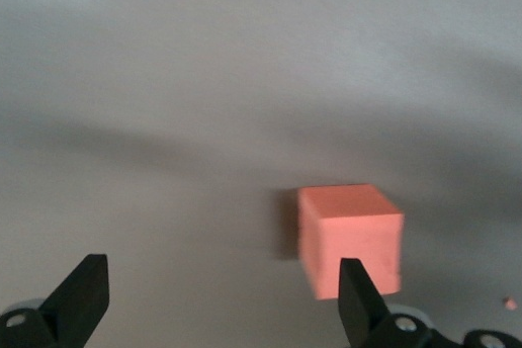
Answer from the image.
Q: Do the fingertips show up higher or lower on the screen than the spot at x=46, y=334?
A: The fingertips are higher in the camera image.
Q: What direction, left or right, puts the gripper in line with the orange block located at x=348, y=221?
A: Hmm, right.
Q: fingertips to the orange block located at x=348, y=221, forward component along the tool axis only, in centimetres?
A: Around 8.6 centimetres forward.
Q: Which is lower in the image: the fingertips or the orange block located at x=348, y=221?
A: The fingertips are lower in the image.
